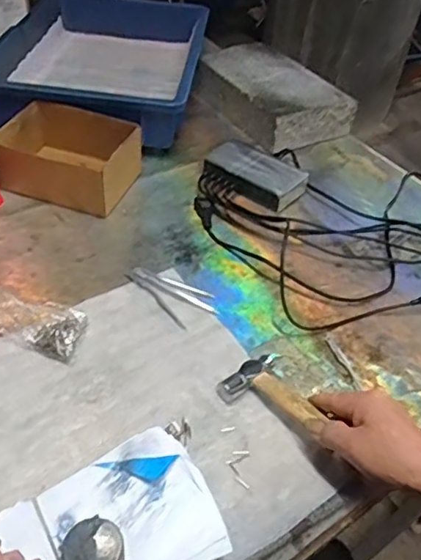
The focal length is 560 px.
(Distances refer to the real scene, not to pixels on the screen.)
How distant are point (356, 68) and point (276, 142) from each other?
1.020 metres

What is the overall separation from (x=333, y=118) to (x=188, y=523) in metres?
0.620

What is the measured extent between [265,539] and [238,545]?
0.071 feet

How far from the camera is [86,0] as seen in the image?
993 millimetres

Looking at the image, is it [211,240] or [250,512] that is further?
[211,240]

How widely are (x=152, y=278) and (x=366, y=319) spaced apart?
23.2 cm

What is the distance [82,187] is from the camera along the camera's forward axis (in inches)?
26.00

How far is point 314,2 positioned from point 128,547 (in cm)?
147.5

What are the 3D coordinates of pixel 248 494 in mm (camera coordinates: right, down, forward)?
(30, 172, 453)

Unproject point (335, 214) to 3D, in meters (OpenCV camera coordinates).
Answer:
(0.161, -0.084, 0.722)

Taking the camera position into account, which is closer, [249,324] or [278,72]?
[249,324]

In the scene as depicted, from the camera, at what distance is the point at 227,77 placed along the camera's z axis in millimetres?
842

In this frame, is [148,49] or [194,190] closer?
[194,190]

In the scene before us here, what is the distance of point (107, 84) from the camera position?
888 mm

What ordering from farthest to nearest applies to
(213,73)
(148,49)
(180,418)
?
(148,49), (213,73), (180,418)

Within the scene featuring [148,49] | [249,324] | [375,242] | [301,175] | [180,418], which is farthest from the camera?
[148,49]

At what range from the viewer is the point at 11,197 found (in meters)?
0.693

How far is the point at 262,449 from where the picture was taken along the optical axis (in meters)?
0.481

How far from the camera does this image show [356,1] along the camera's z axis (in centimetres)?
149.0

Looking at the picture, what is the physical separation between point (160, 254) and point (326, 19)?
1.171 m

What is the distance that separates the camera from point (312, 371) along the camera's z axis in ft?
1.790

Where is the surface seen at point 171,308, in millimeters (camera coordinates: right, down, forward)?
(-41, 29, 587)

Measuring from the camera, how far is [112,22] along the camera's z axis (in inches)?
39.28
